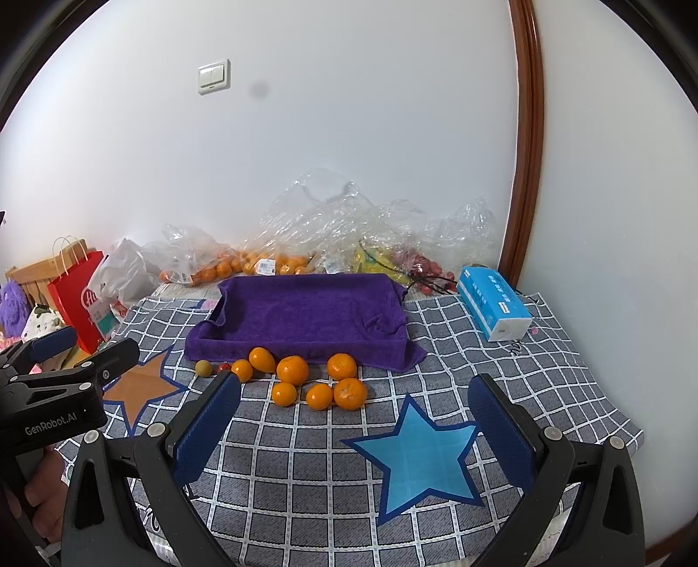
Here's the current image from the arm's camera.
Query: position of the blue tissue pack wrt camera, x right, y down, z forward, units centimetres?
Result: (24.2, 1.0, 41.5)
